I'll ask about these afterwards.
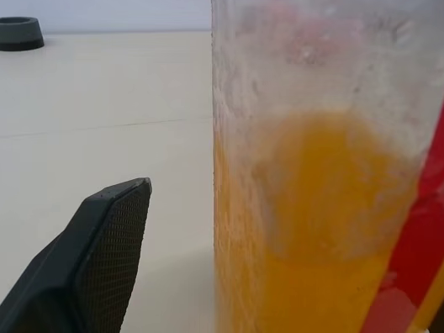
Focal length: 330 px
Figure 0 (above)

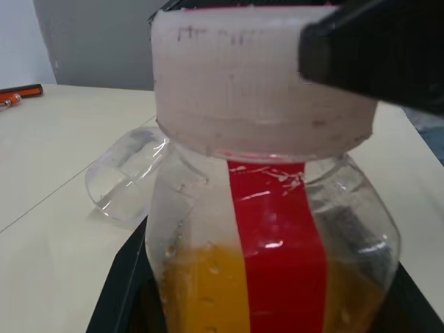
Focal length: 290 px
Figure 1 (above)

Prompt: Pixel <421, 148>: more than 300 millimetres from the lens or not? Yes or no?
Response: yes

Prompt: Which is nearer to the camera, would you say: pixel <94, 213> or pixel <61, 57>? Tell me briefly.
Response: Pixel <94, 213>.

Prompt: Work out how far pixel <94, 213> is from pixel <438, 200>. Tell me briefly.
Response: 311 millimetres

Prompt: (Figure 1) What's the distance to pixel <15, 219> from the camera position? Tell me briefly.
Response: It's 247 millimetres away.

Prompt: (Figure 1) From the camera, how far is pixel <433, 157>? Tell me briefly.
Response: About 341 millimetres from the camera.

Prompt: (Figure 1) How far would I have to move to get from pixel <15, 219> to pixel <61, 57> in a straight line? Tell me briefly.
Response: That's roughly 596 millimetres.

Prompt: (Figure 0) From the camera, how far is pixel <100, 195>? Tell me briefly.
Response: I'd say 80 millimetres.

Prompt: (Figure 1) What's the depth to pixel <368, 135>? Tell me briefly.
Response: Around 69 millimetres.

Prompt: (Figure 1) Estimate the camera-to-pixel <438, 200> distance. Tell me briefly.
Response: Depth: 267 millimetres.

